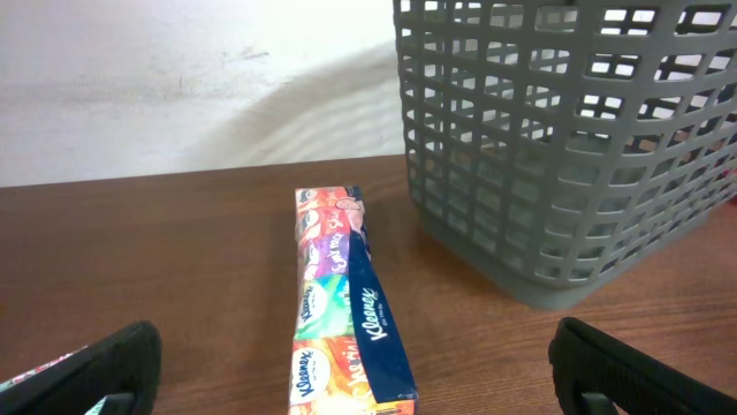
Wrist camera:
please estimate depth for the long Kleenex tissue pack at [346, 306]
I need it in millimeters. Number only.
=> 263
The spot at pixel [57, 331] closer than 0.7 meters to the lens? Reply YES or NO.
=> YES.
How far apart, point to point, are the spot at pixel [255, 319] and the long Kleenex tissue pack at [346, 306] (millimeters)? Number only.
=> 114
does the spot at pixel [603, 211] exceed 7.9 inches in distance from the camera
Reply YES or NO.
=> YES.
